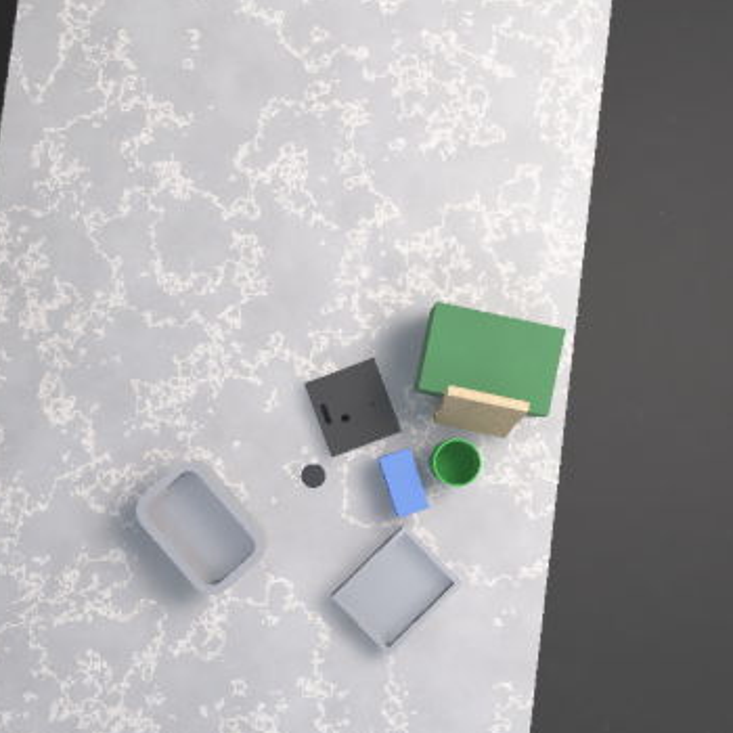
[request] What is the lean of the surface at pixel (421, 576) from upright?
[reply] 90 degrees.
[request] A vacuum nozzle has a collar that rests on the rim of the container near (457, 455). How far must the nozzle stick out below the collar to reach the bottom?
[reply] 0.037 m.
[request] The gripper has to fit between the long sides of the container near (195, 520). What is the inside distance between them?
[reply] 0.057 m.
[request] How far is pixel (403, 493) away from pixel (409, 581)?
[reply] 0.083 m.
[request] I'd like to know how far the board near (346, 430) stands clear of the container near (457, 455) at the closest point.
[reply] 0.033 m.
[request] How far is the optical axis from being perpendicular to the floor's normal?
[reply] 85 degrees.
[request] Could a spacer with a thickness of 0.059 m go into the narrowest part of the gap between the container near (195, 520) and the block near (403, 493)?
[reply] Yes.
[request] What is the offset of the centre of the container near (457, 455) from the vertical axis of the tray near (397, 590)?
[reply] 0.125 m.
